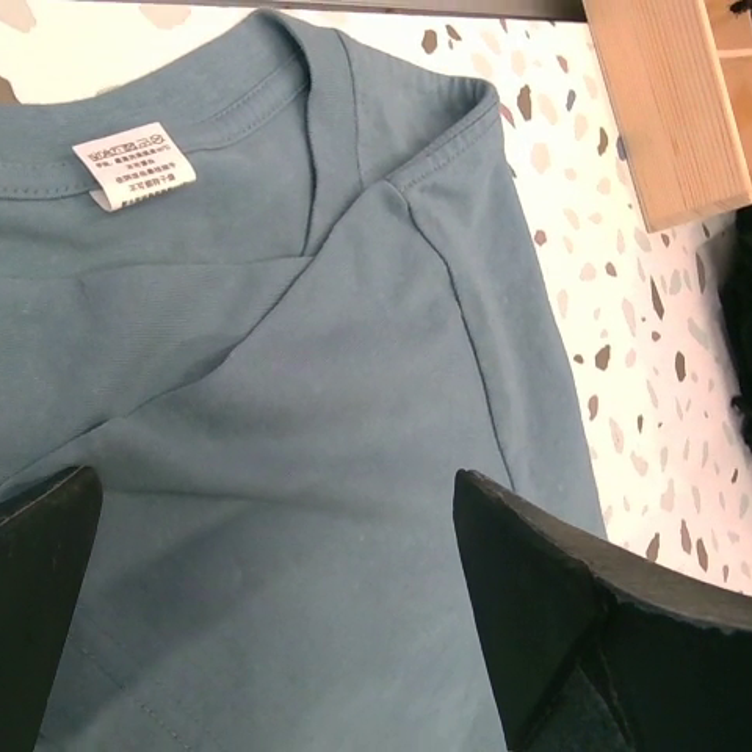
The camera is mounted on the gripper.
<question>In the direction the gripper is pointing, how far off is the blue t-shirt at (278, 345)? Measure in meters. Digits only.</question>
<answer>0.057</answer>
